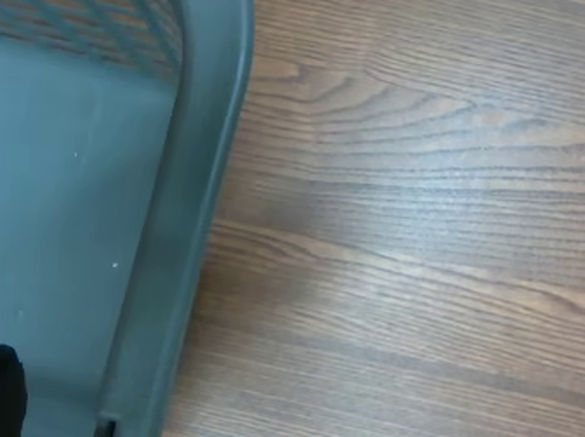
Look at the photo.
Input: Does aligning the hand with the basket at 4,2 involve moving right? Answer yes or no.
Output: no
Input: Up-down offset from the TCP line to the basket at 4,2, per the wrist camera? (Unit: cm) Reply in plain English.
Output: Move 2.5 cm up.
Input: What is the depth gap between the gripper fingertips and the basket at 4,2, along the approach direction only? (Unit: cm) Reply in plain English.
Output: 24.7 cm more.
